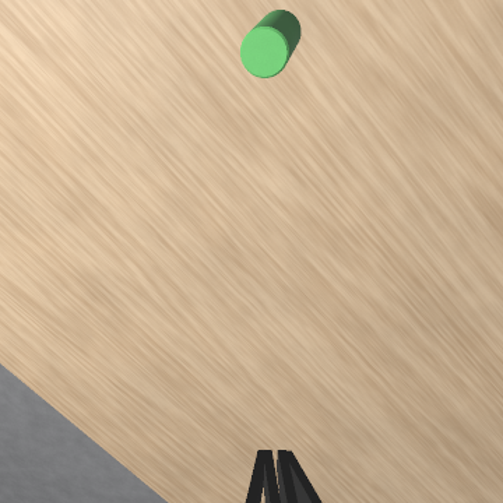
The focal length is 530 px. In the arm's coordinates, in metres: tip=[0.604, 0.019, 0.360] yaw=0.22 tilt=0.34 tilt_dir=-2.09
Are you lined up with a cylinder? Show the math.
Cylinder: at (270, 44)
Where the gripper would land: (345, 57)
Offset right in the picture ≈ -0.042 m
Offset up in the picture ≈ 0.020 m
Picture right, in the arm's axes = (cos(yaw), sin(yaw)) = (cos(0.22), sin(0.22)) = (0.976, 0.218)
Picture up, in the arm's axes = (-sin(yaw), cos(yaw)) = (-0.218, 0.976)
Move = offset right × picture right + offset up × picture up = -0.042 × (0.976, 0.218) + 0.020 × (-0.218, 0.976) = (-0.045, 0.010) m
Target = tip + move = (0.604, 0.019) + (-0.045, 0.010) = (0.559, 0.029) m
Length of the move = √((-0.045)² + 0.010²) = 0.046 m
Lined up (within 0.02 m)? 0.046 ≥ 0.02, so no
